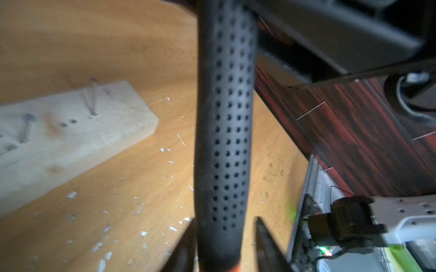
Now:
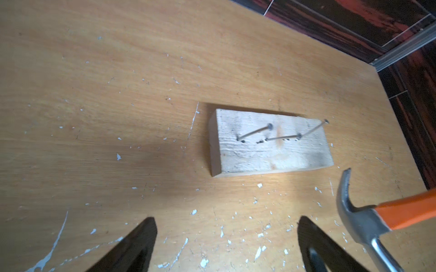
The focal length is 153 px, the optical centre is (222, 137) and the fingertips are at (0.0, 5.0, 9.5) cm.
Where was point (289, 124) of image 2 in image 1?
[73, 102]
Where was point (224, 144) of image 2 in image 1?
out of view
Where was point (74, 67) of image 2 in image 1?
out of view
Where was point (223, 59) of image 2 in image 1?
out of view
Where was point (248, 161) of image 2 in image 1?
out of view
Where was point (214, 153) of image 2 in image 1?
out of view
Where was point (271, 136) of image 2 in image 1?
[33, 132]
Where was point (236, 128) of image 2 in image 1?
out of view
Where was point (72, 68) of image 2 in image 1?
out of view
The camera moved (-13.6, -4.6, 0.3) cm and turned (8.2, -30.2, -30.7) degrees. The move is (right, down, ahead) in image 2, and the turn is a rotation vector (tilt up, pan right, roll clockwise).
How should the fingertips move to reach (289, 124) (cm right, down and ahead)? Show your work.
Match in image 1: (73, 102)
Lens distortion: small
Corrected for the turn = (73, 102) rotated by (-8.2, 30.2, 30.7) degrees = (205, 95)
Disparity in x = 205 − 289 = -84 px
Pixels from centre = 205 − 222 = -17 px
Depth = (focal length × move right − pixels from centre × move ahead) / disparity = (153 × (-13.6) − (-17) × 0.3) / (-84) = (-2080.8 − (-5.1)) / (-84) = -2075.7 / (-84) = 24.7 cm
Right of the camera ≈ 10.8 cm
Down from the camera ≈ -1.9 cm
Offset = (right, down, depth) − fingertips = (10.8, -1.9, 24.7) − (0.0, 5.0, 9.5) = (10.8, -6.9, 15.2) cm
Would closing now pinch that exact spot? no
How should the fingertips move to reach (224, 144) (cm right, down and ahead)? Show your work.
Match in image 1: out of view, so can't triangulate
Depth by eye ≈ 18.6 cm
Right of the camera = (x − centre x) × depth / focal length = (224 − 222) × 18.6 / 153 = 0.2 cm
Down from the camera = (y − centre y) × depth / focal length = (144 − 137) × 18.6 / 153 = 0.9 cm
Offset = (right, down, depth) − fingertips = (0.2, 0.9, 18.6) − (0.0, 5.0, 9.5) = (0.2, -4.1, 9.1) cm
Would closing now pinch that exact spot? no
